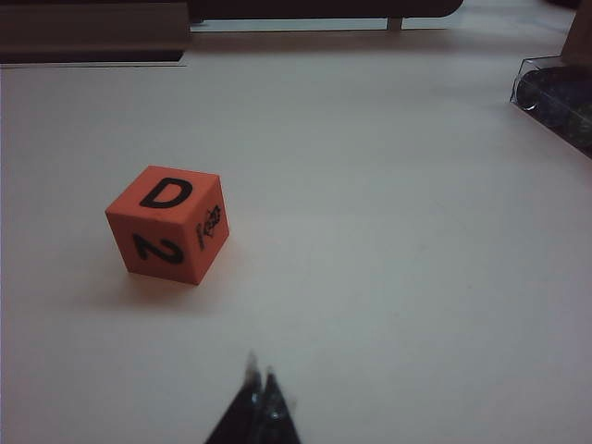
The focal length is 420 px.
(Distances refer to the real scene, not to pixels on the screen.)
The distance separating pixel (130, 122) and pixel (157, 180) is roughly 0.213 metres.
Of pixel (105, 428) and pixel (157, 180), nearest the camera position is pixel (105, 428).
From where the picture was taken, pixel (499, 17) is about 0.768 metres away.
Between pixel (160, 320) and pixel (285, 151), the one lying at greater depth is pixel (285, 151).
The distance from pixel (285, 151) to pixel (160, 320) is 0.208 metres.
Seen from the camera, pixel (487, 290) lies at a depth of 0.264 metres.
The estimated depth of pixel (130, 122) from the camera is 0.448 metres.
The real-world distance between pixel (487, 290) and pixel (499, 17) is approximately 0.697 metres.
